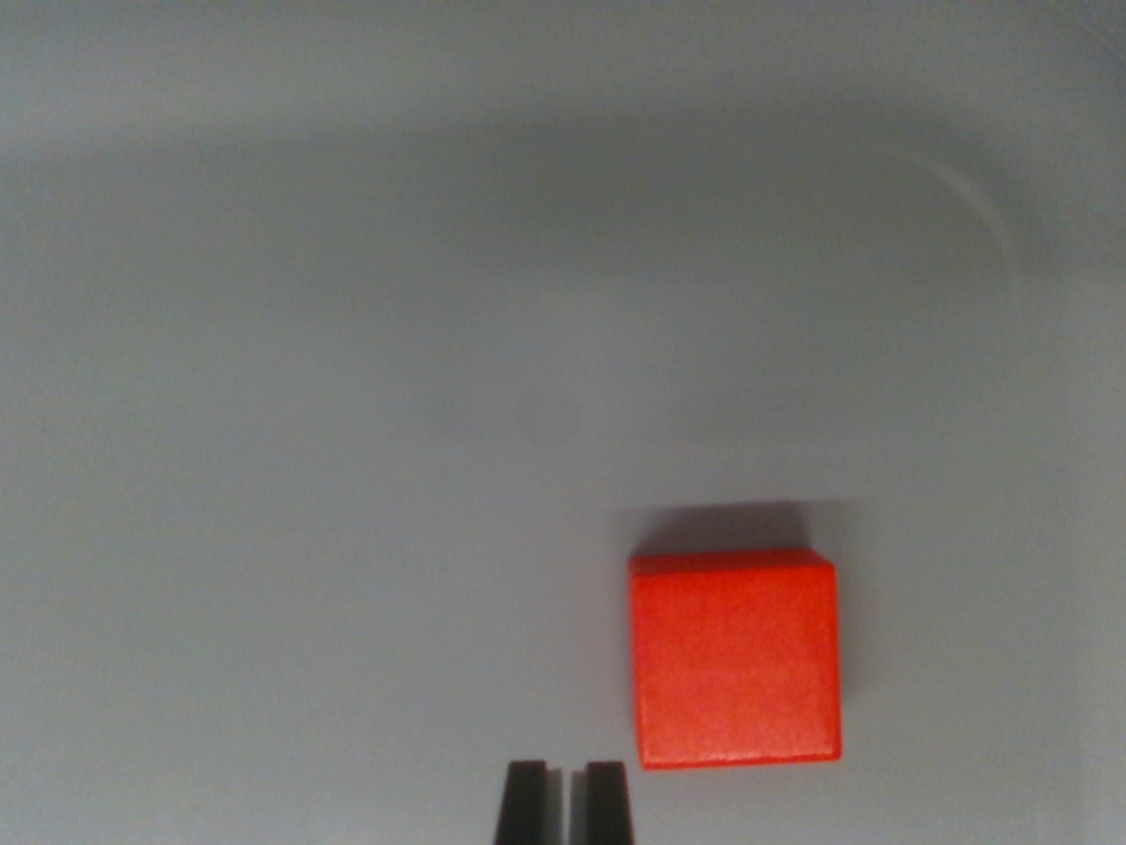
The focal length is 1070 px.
the red block measured width: 1.8 in.
